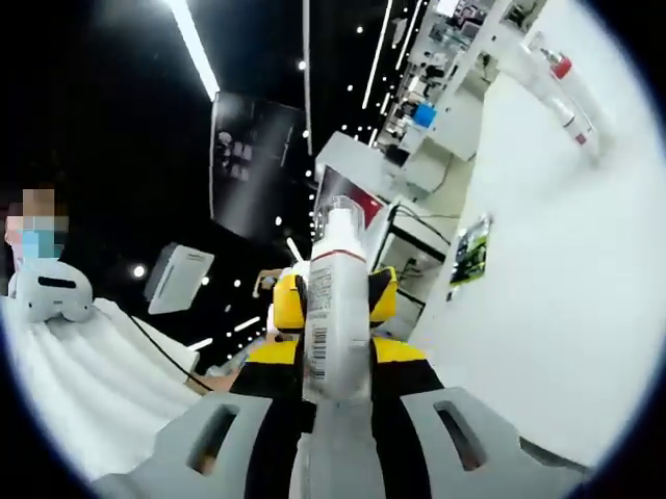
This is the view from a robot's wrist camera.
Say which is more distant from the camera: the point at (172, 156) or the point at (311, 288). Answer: The point at (172, 156)
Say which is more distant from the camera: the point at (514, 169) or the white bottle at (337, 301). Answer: The point at (514, 169)
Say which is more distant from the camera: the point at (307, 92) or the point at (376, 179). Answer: The point at (376, 179)
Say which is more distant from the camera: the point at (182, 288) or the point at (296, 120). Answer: The point at (182, 288)
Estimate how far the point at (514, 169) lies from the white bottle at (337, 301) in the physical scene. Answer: 49.2 centimetres
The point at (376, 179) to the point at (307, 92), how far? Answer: 218.7 centimetres
